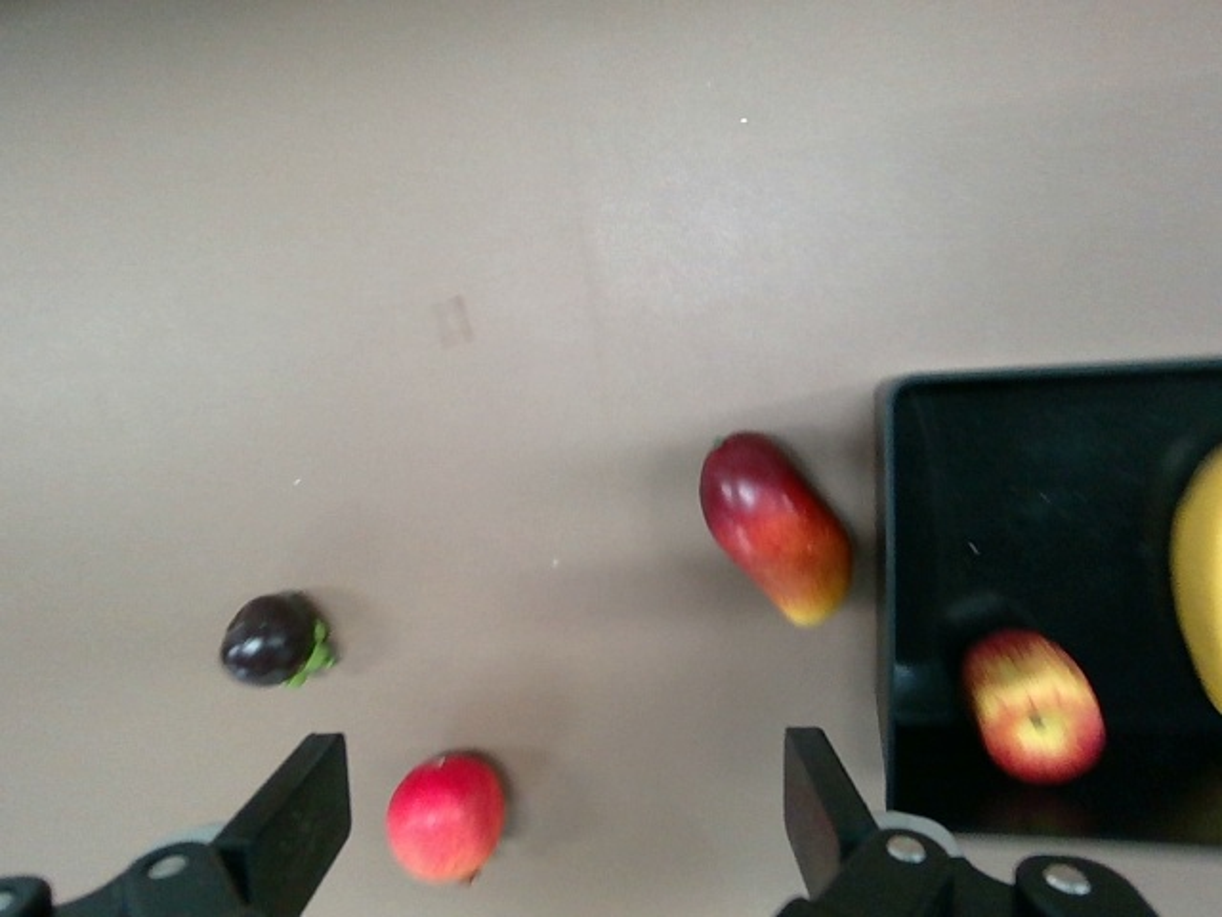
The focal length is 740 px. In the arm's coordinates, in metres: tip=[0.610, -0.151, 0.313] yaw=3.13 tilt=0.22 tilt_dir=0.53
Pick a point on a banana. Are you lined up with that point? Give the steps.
Banana: at (1194, 545)
Spot straight below the gripper: (694, 466)
Offset right in the image ~ 0.278 m
Offset up in the image ~ -0.036 m
Image right, in the arm's axes = (cos(yaw), sin(yaw)) = (cos(3.13), sin(3.13)) = (-1.000, 0.012)
Image up, in the arm's axes = (-sin(yaw), cos(yaw)) = (-0.012, -1.000)
Move = offset right * image right + offset up * image up = 0.278 * (-1.000, 0.012) + (-0.036) * (-0.012, -1.000) = (-0.278, 0.039) m
Goal = tip + move = (0.610, -0.151) + (-0.278, 0.039) = (0.332, -0.112) m
Distance to move = sqrt((-0.278)**2 + 0.039**2) = 0.281 m
Lined up (within 0.02 m)? 0.281 >= 0.02, so no
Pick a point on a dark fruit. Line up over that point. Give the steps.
Dark fruit: at (273, 644)
Spot straight below the gripper: (694, 466)
Offset right in the image ~ -0.276 m
Offset up in the image ~ -0.118 m
Image right, in the arm's axes = (cos(yaw), sin(yaw)) = (cos(3.13), sin(3.13)) = (-1.000, 0.012)
Image up, in the arm's axes = (-sin(yaw), cos(yaw)) = (-0.012, -1.000)
Move = offset right * image right + offset up * image up = -0.276 * (-1.000, 0.012) + (-0.118) * (-0.012, -1.000) = (0.277, 0.115) m
Goal = tip + move = (0.610, -0.151) + (0.277, 0.115) = (0.887, -0.036) m
Distance to move = sqrt(0.277**2 + 0.115**2) = 0.300 m
Lined up already (within 0.02 m)? 0.300 >= 0.02, so no
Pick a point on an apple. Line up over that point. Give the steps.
Apple: at (1033, 702)
Spot straight below the gripper: (694, 466)
Offset right in the image ~ 0.187 m
Offset up in the image ~ -0.111 m
Image right, in the arm's axes = (cos(yaw), sin(yaw)) = (cos(3.13), sin(3.13)) = (-1.000, 0.012)
Image up, in the arm's axes = (-sin(yaw), cos(yaw)) = (-0.012, -1.000)
Move = offset right * image right + offset up * image up = 0.187 * (-1.000, 0.012) + (-0.111) * (-0.012, -1.000) = (-0.186, 0.113) m
Goal = tip + move = (0.610, -0.151) + (-0.186, 0.113) = (0.424, -0.038) m
Distance to move = sqrt((-0.186)**2 + 0.113**2) = 0.218 m
Lined up already (within 0.02 m)? 0.218 >= 0.02, so no
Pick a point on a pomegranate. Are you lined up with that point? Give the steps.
Pomegranate: at (447, 807)
Spot straight below the gripper: (694, 466)
Offset right in the image ~ -0.154 m
Offset up in the image ~ -0.219 m
Image right, in the arm's axes = (cos(yaw), sin(yaw)) = (cos(3.13), sin(3.13)) = (-1.000, 0.012)
Image up, in the arm's axes = (-sin(yaw), cos(yaw)) = (-0.012, -1.000)
Move = offset right * image right + offset up * image up = -0.154 * (-1.000, 0.012) + (-0.219) * (-0.012, -1.000) = (0.157, 0.217) m
Goal = tip + move = (0.610, -0.151) + (0.157, 0.217) = (0.767, 0.066) m
Distance to move = sqrt(0.157**2 + 0.217**2) = 0.268 m
Lined up (within 0.02 m)? 0.268 >= 0.02, so no
